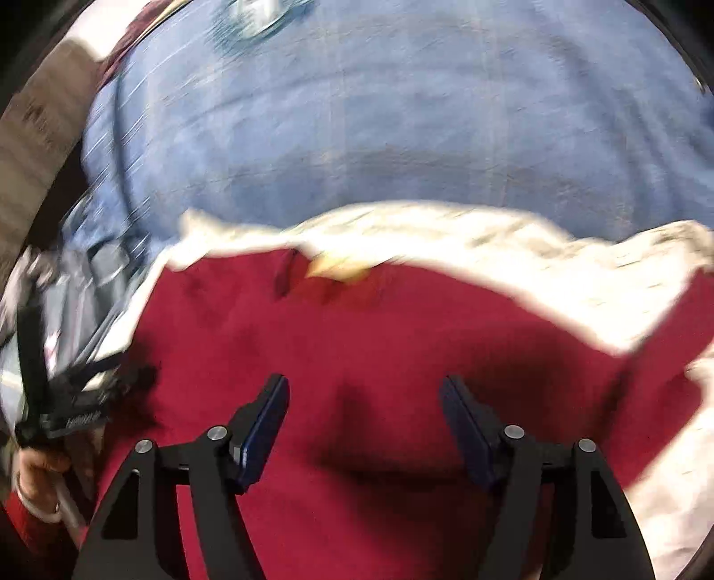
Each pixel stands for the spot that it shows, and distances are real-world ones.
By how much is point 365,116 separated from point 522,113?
5.79 inches

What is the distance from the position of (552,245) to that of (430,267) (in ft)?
0.436

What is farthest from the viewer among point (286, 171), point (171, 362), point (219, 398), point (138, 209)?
point (138, 209)

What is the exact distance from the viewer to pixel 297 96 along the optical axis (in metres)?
0.217

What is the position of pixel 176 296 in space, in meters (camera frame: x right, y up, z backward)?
(-0.182, 0.010, -0.225)

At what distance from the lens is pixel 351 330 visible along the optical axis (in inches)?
7.66

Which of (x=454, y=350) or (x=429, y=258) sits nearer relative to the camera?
(x=454, y=350)

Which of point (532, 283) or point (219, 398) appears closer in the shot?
point (219, 398)

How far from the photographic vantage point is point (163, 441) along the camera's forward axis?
14.6cm

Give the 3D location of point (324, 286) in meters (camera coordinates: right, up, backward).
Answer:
(-0.031, 0.016, -0.228)

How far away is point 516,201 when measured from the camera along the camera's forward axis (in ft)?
0.707

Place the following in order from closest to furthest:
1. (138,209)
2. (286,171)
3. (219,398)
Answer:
1. (219,398)
2. (286,171)
3. (138,209)

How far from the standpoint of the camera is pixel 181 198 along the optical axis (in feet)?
1.006

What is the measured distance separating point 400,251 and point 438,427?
0.155 meters

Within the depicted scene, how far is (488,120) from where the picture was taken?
0.604 feet

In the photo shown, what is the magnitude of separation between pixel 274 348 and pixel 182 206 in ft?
0.934

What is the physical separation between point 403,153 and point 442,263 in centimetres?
10.9

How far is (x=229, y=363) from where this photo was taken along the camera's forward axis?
0.184 m

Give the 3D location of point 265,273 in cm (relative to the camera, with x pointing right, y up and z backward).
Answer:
(-8.9, 3.0, -24.2)

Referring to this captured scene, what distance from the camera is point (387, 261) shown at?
23.4cm

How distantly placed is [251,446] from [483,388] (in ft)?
0.416

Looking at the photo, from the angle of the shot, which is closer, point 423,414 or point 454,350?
point 423,414

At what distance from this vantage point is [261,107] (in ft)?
0.751
